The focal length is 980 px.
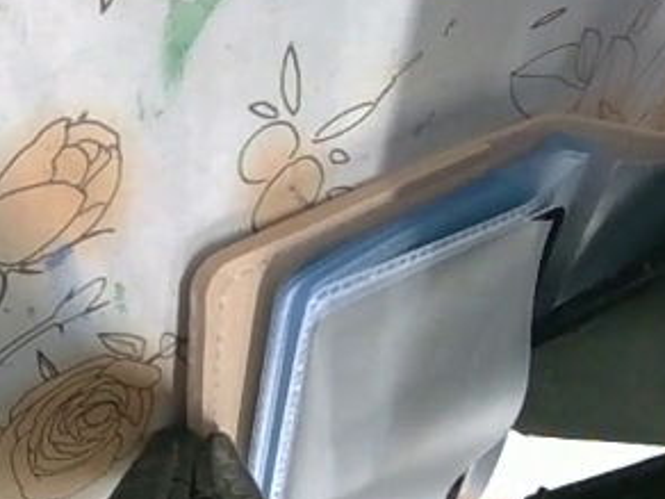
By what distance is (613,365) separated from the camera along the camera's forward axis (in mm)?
188

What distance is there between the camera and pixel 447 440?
0.186 m

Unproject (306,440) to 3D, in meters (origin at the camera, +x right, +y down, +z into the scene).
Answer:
(-0.004, 0.030, 0.154)

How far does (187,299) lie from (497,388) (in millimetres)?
79

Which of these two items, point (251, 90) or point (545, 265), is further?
point (545, 265)

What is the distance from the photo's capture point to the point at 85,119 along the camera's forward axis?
10.1 cm

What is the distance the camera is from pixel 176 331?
0.132 metres

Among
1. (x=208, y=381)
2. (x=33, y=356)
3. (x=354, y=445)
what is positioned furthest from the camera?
(x=354, y=445)

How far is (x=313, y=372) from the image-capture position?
144 millimetres

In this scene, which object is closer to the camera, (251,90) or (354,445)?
(251,90)

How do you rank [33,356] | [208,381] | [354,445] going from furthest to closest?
[354,445], [208,381], [33,356]

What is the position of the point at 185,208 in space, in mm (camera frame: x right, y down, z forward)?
(-18, -5, 120)

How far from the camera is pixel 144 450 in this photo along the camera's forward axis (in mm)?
128

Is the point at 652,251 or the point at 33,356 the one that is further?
the point at 652,251

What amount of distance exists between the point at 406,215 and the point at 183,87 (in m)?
0.048

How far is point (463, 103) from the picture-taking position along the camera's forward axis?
0.152 metres

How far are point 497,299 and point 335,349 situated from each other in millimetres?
37

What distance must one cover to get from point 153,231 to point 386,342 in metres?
0.050

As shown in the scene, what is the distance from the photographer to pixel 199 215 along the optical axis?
12.2cm

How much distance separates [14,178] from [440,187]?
7.2 centimetres

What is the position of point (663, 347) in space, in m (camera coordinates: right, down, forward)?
(0.058, 0.018, 0.183)

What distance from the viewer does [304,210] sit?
138 mm

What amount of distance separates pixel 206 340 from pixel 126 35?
1.86 inches
